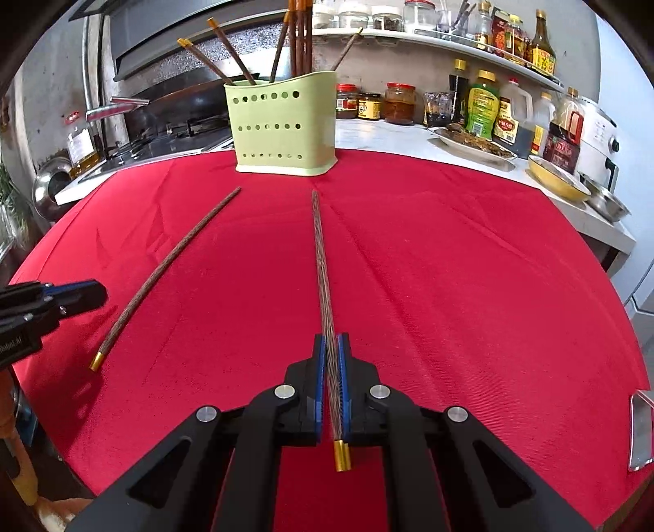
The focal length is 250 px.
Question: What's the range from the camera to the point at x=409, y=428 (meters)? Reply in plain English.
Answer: The point at x=409, y=428 has a depth from the camera of 0.060 m.

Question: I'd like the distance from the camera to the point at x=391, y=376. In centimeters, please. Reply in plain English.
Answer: From the lens, the point at x=391, y=376 is about 12.6 cm away.

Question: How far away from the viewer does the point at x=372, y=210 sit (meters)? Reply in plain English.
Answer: The point at x=372, y=210 appears at a camera distance of 0.241 m.

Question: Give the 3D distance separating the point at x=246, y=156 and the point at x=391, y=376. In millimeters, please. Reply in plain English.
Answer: The direct distance between the point at x=246, y=156 and the point at x=391, y=376 works out to 327 mm.

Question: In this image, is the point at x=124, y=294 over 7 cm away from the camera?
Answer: yep

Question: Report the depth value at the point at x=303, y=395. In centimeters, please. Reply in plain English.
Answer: The point at x=303, y=395 lies at roughly 7.8 cm from the camera.

